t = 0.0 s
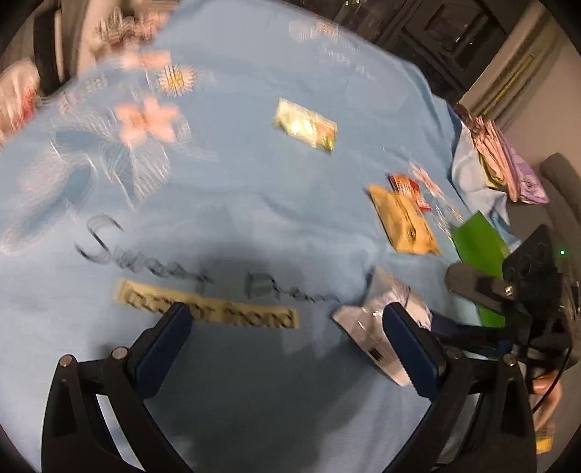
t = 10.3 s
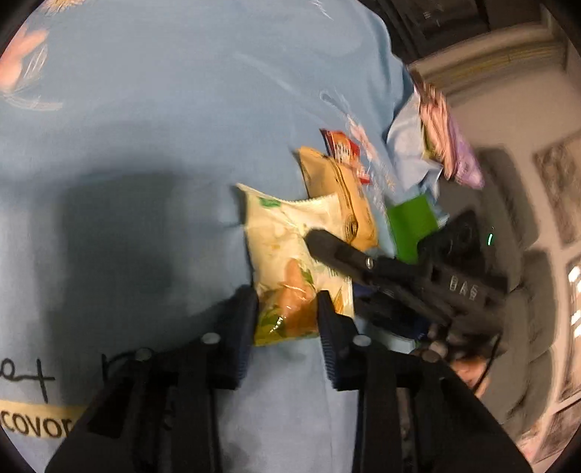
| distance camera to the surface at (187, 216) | 10.1 cm |
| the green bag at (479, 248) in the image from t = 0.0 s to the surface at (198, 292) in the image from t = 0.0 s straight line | 37.8 cm |
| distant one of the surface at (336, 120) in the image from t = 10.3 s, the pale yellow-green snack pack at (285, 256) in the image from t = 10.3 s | the surface at (336, 120) in the image from t = 10.3 s |
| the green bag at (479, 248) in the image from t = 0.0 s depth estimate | 26.7 cm |
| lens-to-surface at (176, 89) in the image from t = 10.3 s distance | 11.4 cm |
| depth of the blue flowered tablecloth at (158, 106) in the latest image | 10.2 cm |
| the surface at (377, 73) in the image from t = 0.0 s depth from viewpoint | 46.6 cm |
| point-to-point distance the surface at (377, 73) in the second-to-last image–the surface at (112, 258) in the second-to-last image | 66.9 cm |
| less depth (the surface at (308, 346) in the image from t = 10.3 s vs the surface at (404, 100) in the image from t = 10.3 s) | the surface at (308, 346) in the image from t = 10.3 s |
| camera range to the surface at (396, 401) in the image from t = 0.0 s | 11.7 cm |
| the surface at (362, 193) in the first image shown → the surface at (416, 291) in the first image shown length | 12.5 cm |
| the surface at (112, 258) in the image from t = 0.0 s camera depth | 9.9 cm |
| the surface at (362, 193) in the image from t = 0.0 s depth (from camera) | 25.6 cm |
